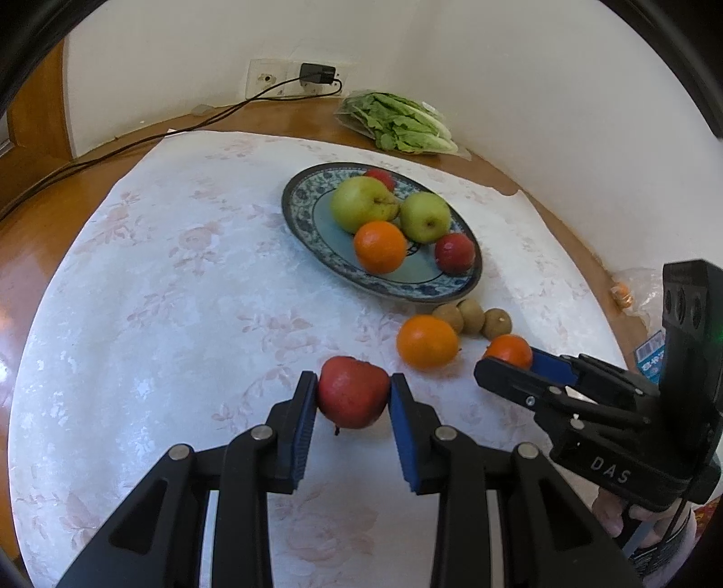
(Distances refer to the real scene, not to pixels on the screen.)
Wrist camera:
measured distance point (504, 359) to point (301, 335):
0.116 metres
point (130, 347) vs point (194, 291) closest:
Point (130, 347)
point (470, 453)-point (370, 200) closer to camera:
Point (470, 453)
